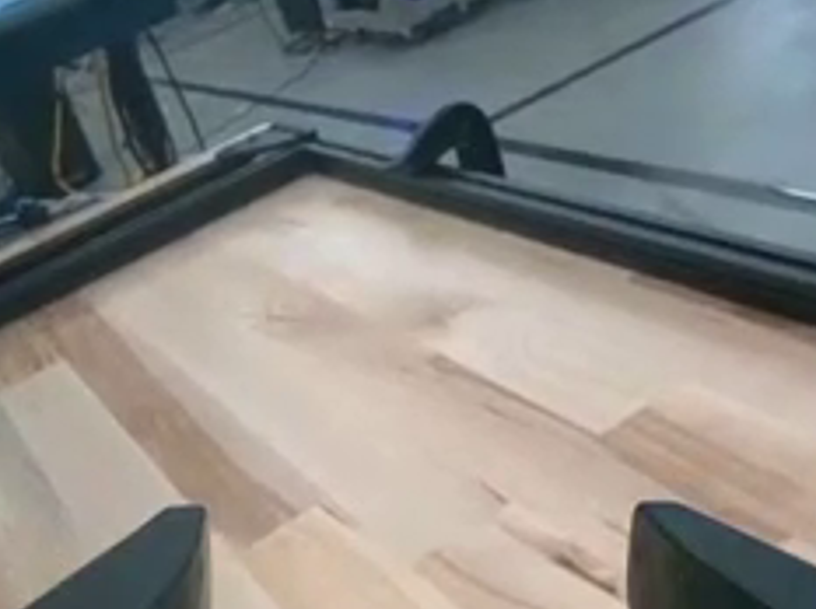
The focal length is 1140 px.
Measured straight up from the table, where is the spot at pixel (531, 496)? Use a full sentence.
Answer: Measured up from the table, the spot at pixel (531, 496) is at 0.0 centimetres.
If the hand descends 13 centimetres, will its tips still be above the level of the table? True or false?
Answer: true
